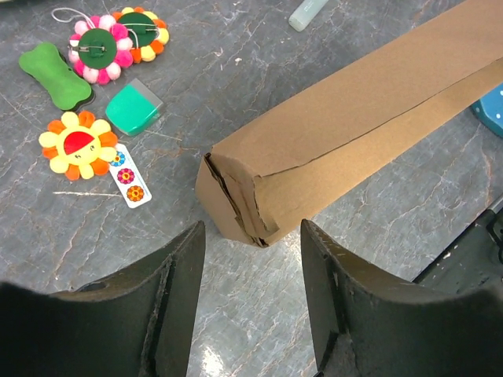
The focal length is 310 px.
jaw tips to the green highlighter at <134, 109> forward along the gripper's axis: 0.190 metres
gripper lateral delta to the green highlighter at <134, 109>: 0.126 metres left
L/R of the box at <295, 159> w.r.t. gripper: right
